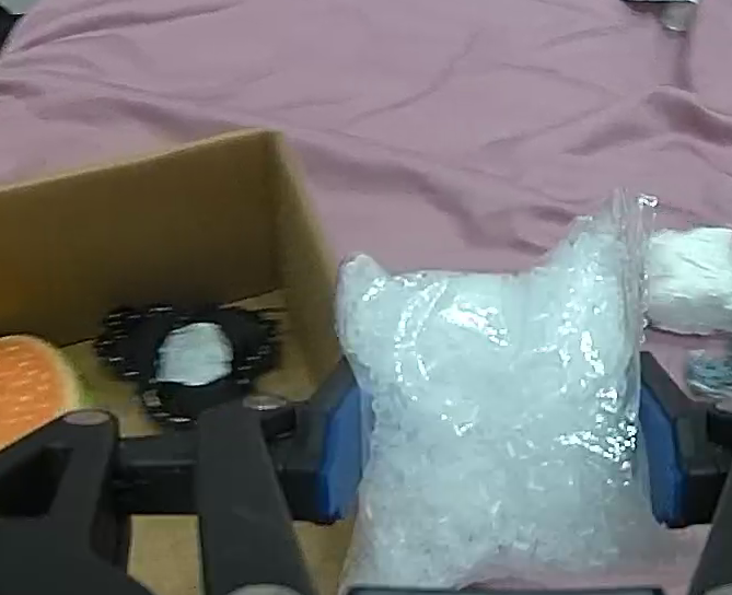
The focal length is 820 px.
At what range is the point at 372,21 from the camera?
435mm

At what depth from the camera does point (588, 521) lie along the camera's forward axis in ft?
0.420

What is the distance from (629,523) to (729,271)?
0.724 feet

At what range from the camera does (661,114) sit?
40.2cm

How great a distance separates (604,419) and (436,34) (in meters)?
0.343

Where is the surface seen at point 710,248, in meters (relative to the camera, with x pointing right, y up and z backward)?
(0.144, 0.018, -0.320)

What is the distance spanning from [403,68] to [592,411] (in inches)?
12.53

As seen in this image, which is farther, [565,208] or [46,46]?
[46,46]

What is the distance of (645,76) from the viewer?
421mm

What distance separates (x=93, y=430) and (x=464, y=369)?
2.55 inches

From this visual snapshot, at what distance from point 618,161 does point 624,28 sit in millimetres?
113

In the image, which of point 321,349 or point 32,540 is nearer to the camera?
point 32,540

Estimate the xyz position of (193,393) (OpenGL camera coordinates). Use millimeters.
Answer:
(-62, -35, -288)

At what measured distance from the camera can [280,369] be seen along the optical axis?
12.27 inches

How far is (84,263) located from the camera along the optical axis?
280 mm

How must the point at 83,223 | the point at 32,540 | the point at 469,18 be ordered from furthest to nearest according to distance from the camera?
the point at 469,18, the point at 83,223, the point at 32,540

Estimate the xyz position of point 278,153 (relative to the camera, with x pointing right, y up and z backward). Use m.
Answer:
(-0.029, 0.045, -0.259)

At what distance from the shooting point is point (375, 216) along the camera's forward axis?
0.360 meters

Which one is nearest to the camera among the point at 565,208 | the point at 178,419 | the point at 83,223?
the point at 83,223

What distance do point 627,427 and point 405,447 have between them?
3.7cm

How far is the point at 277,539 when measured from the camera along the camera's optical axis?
0.249 feet

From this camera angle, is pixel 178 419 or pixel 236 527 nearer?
pixel 236 527

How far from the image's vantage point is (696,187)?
0.377 meters
